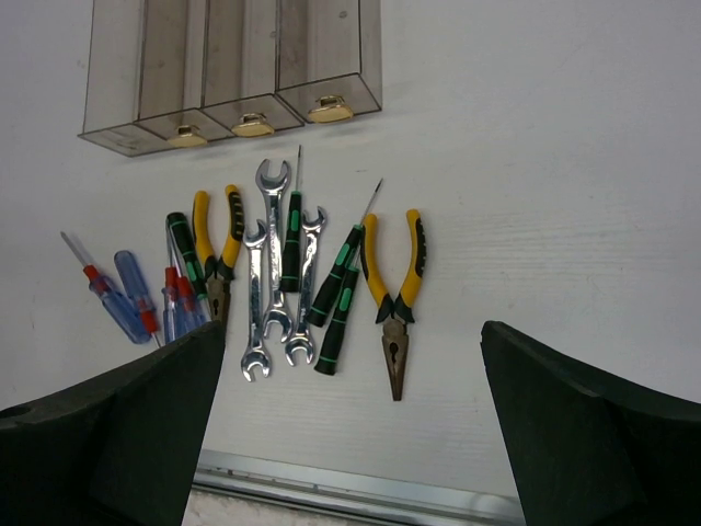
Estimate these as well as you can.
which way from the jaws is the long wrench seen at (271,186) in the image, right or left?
left
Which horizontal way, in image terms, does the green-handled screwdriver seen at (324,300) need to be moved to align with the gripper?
right
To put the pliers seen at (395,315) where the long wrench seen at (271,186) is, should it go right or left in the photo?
left
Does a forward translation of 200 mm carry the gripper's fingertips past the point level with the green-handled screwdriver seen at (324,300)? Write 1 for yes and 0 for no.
1
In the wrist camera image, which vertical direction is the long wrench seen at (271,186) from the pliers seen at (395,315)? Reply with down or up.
up
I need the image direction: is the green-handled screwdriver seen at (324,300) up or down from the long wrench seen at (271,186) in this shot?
down
